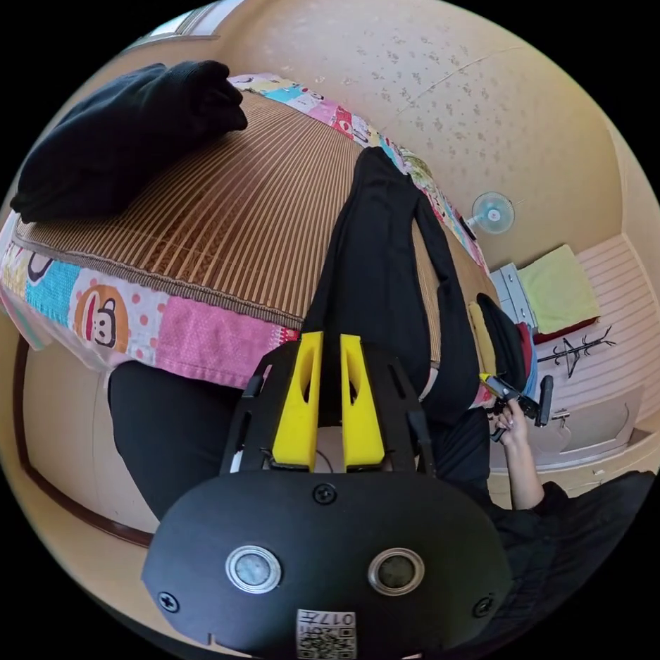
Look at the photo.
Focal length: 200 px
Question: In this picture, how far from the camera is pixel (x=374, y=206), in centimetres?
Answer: 47.2 centimetres

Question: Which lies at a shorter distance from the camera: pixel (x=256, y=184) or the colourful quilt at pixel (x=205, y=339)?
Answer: the colourful quilt at pixel (x=205, y=339)

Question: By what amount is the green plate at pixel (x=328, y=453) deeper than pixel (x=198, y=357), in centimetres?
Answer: can't see any green plate

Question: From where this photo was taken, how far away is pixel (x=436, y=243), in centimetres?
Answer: 65.4 centimetres

